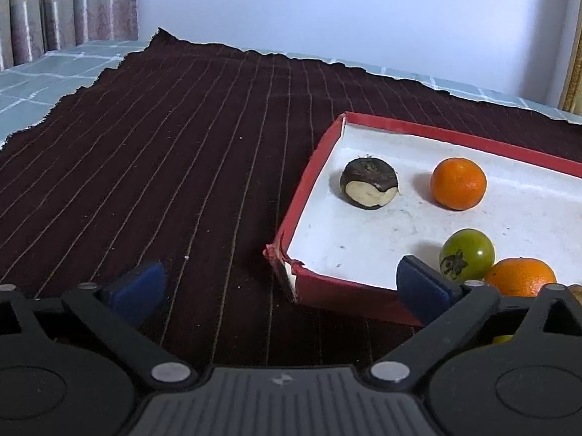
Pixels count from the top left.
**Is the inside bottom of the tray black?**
No, the inside bottom of the tray is white.

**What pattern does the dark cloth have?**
It has thin, lighter stripes running along it.

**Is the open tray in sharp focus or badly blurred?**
Fairly sharp focus

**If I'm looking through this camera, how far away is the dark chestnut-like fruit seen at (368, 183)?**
9.8 inches

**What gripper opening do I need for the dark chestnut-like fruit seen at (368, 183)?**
1.6 inches

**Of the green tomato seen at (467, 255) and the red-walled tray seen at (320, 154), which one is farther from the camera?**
the red-walled tray

